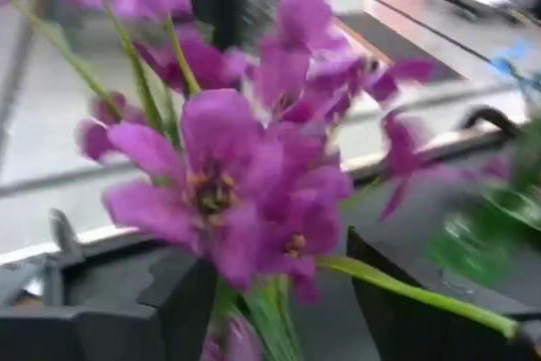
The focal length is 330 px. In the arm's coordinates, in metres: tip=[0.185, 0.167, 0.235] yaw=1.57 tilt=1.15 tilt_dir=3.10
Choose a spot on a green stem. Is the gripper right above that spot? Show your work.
Green stem: pixel (366, 272)
Going straight down, the gripper lands at: (284, 240)
Offset right in the picture ≈ 0.020 m
Offset up in the picture ≈ -0.019 m
Picture right, in the arm's axes = (cos(yaw), sin(yaw)) = (cos(1.57), sin(1.57)) = (0.001, 1.000)
Picture up, in the arm's axes = (-sin(yaw), cos(yaw)) = (-1.000, 0.001)
Move = offset right × picture right + offset up × picture up = 0.020 × (0.001, 1.000) + (-0.019) × (-1.000, 0.001) = (0.019, 0.020) m
Goal = tip + move = (0.185, 0.167) + (0.019, 0.020) = (0.204, 0.187) m
Length of the move = √(0.019² + 0.020²) = 0.028 m
Lined up (within 0.02 m)? 0.028 ≥ 0.02, so no
